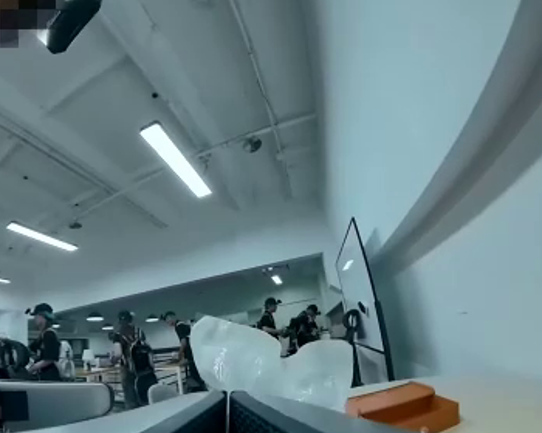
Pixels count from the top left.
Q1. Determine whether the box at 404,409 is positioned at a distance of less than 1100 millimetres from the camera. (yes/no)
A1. Yes

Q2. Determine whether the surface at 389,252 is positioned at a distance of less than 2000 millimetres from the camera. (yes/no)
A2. Yes

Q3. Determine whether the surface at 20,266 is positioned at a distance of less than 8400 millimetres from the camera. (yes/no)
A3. Yes

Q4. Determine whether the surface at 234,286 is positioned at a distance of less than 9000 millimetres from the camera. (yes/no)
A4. Yes

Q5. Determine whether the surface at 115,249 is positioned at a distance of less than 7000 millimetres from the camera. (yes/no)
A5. Yes

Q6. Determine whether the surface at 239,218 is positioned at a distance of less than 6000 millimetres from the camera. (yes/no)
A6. Yes

